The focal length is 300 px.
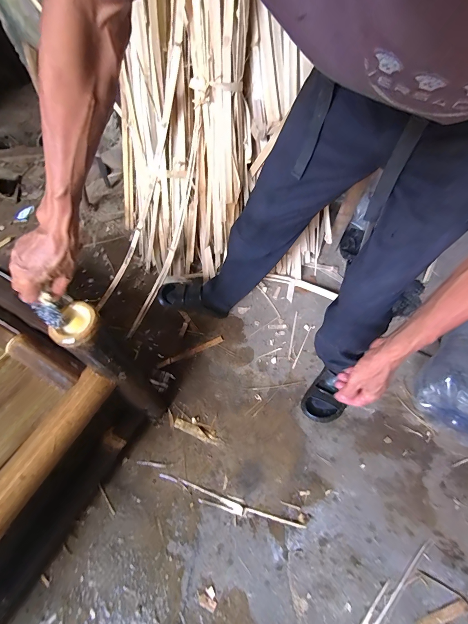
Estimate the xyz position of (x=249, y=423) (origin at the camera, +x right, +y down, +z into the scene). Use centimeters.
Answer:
(4.4, 31.9, 86.7)

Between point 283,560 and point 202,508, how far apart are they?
217 mm

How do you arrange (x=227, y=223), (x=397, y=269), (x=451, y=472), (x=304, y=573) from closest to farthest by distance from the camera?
(x=397, y=269), (x=304, y=573), (x=451, y=472), (x=227, y=223)

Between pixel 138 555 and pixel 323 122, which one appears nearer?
pixel 323 122

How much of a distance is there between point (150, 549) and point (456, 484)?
77.0cm

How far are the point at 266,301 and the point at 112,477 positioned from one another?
0.71 m

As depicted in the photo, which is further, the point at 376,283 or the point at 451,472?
the point at 451,472

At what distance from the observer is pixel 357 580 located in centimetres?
67.0

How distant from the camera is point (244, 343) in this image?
1006 millimetres

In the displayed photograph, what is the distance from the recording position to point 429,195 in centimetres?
41.7

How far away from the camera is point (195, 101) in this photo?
0.84m

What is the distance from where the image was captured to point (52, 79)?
0.29 m

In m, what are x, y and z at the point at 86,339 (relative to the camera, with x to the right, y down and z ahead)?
(-0.231, 0.044, 0.475)

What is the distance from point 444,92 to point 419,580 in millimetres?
910

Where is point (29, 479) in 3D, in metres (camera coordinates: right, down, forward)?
(-0.337, 0.277, 0.500)

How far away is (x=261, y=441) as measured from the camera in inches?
33.00

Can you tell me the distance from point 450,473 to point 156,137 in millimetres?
1235

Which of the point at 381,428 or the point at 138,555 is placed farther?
the point at 381,428

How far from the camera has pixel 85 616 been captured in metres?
0.66

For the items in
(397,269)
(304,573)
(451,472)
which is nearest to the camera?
(397,269)

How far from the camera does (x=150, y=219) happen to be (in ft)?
3.42

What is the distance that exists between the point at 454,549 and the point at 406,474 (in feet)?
0.53

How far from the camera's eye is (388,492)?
30.02 inches
